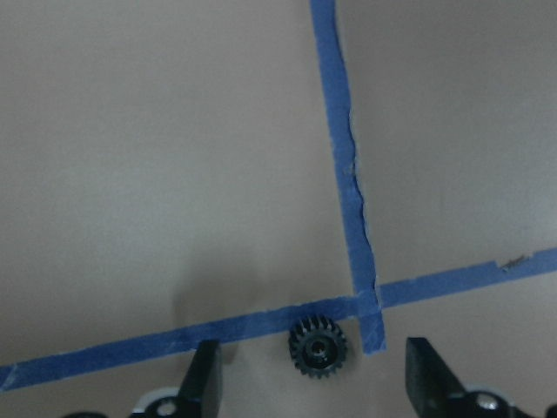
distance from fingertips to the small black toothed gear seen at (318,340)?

roughly 0.9 cm

